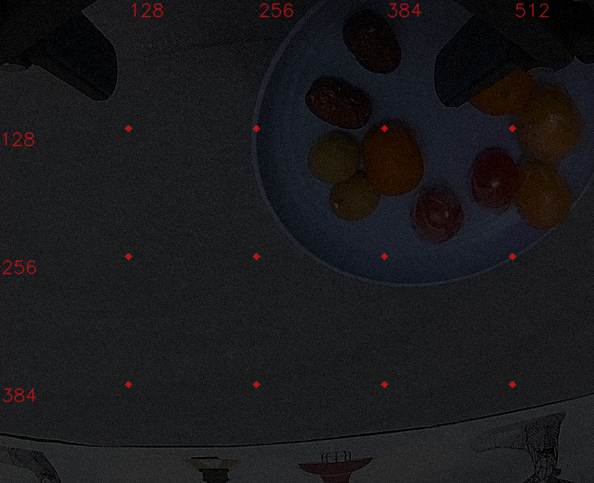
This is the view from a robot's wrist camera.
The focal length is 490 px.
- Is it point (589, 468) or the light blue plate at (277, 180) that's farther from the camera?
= point (589, 468)
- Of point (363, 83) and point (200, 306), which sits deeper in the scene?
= point (200, 306)
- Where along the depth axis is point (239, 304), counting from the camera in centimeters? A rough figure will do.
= 34
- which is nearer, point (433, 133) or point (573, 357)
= point (433, 133)
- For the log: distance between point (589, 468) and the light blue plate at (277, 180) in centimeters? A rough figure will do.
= 59
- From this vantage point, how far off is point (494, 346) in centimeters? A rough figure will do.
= 39
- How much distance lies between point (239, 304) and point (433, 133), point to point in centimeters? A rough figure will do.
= 17
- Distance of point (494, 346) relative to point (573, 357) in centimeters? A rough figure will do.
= 11
